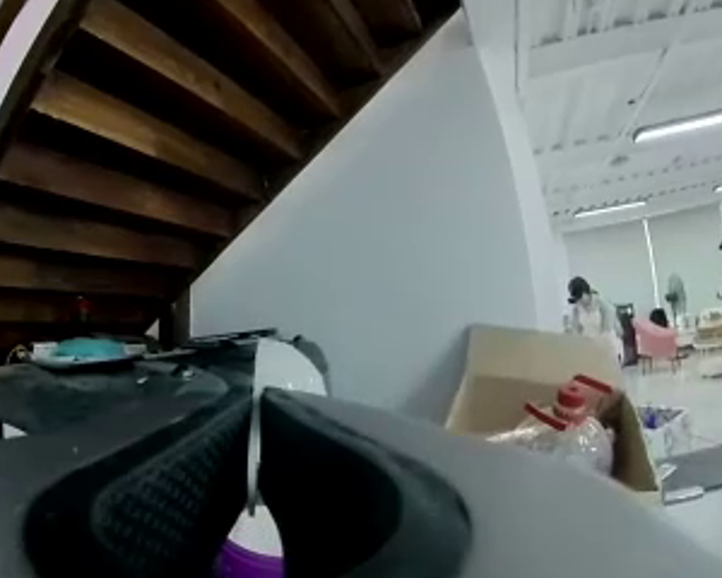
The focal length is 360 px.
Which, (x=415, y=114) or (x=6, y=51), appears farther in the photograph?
(x=415, y=114)

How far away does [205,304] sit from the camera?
1.874 meters

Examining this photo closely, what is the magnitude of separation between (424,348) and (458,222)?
1.741 ft

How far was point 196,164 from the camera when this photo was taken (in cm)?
123.9

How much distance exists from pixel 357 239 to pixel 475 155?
2.058 ft

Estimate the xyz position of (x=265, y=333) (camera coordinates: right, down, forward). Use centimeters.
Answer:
(-38.7, 19.4, 149.2)

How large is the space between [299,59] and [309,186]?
2.024 ft

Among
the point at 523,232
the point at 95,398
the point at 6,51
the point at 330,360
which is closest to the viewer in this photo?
the point at 95,398

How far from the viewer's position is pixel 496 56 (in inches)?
64.41

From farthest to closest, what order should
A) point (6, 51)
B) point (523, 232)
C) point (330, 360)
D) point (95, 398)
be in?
1. point (330, 360)
2. point (523, 232)
3. point (6, 51)
4. point (95, 398)

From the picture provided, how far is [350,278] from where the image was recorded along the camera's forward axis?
163.7cm

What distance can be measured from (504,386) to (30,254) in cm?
189.5

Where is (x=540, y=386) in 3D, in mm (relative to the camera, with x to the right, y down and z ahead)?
(608, 337, 1244)

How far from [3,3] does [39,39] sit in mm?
494

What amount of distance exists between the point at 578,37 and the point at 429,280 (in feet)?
5.875

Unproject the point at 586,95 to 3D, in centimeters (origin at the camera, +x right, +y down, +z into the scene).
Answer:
(188.3, -142.1, 255.4)

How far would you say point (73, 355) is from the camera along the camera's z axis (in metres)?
0.737

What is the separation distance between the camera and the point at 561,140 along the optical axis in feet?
11.234

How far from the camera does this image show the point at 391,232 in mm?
1584

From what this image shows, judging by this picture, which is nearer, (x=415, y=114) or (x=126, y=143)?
(x=126, y=143)

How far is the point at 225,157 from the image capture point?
139.7 centimetres

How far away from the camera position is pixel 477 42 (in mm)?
1500

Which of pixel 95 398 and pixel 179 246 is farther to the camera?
pixel 179 246
